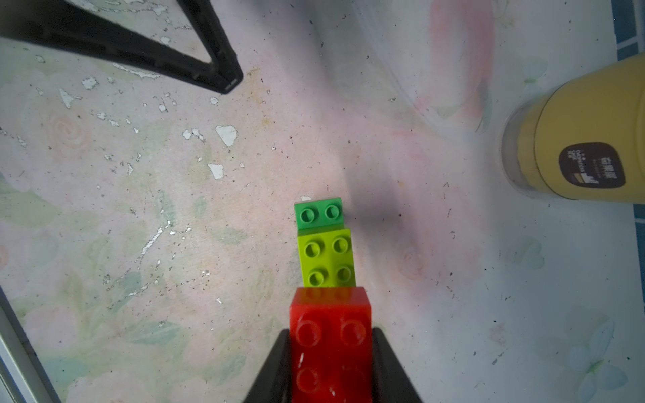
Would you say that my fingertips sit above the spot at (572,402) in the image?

yes

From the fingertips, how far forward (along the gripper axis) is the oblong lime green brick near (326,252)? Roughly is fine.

3cm

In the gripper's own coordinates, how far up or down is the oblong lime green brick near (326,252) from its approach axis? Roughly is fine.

2cm up

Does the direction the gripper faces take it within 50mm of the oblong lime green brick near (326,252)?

yes

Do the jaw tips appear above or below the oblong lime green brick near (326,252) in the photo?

below

